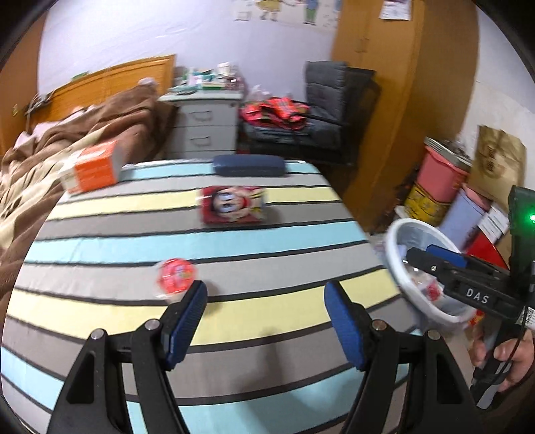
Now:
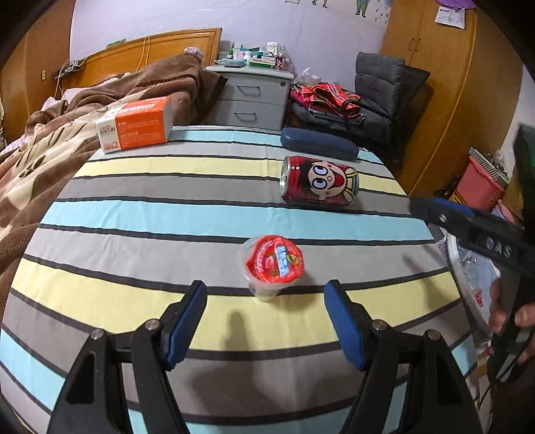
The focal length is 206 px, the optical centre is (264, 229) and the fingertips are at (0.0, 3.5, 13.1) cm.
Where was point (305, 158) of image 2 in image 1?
[217, 187]
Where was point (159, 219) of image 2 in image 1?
[110, 251]
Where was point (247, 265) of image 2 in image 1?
[157, 283]
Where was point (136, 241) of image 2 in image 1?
[94, 271]
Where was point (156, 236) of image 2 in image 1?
[107, 265]
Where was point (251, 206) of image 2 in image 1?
[177, 234]
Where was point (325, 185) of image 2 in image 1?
[234, 208]
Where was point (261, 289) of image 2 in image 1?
[174, 300]
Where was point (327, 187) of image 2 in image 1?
[236, 209]
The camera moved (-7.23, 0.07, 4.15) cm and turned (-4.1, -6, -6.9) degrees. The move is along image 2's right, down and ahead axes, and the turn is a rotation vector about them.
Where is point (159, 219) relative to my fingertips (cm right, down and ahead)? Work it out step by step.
In image 1: (110, 251)
Lens distortion: too large to triangulate
Depth ≈ 18.9 cm
Right of the camera ≈ -10.6 cm
Down from the camera ≈ -1.0 cm
From the fingertips = (right, down, depth) - fingertips = (-10.6, -1.0, 18.9) - (0.0, 3.5, 13.1) = (-10.6, -4.5, 5.8) cm
Is that point where the fingertips would close? no
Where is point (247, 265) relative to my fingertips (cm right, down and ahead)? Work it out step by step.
In image 1: (157, 283)
Lens distortion: too large to triangulate
Depth ≈ 13.3 cm
Right of the camera = (x - centre x) * depth / focal length = (247 - 264) * 13.3 / 206 = -1.1 cm
Down from the camera = (y - centre y) * depth / focal length = (265 - 229) * 13.3 / 206 = 2.3 cm
From the fingertips = (right, down, depth) - fingertips = (-1.1, 2.3, 13.3) - (0.0, 3.5, 13.1) = (-1.1, -1.2, 0.2) cm
Is that point where the fingertips would close? maybe
